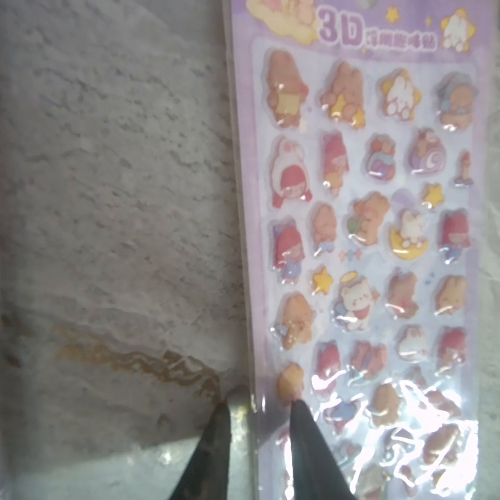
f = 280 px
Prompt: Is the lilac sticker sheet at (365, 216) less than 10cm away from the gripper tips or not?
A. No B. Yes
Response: B

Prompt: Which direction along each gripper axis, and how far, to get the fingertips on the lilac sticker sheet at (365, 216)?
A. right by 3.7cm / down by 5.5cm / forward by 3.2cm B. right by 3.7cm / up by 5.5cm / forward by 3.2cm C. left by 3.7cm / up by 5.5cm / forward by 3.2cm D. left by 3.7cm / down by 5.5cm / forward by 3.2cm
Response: B

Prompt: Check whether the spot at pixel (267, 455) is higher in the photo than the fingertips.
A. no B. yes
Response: A

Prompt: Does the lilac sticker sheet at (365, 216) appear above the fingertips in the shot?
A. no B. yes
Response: B

